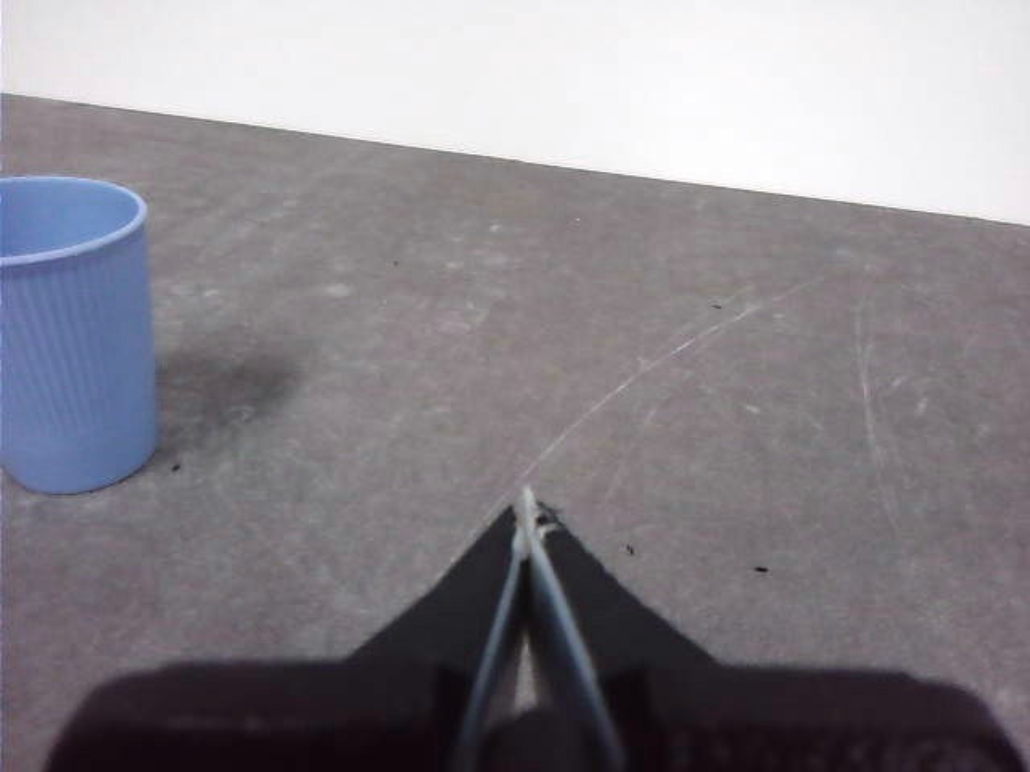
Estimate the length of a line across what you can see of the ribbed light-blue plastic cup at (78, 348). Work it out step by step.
Physical size ≈ 12.3 cm
Endpoints: (78, 179), (78, 491)
Size in the image = 491 - 179 = 312 px
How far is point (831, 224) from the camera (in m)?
0.64
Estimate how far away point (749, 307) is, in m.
0.49
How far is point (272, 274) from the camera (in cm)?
46.7
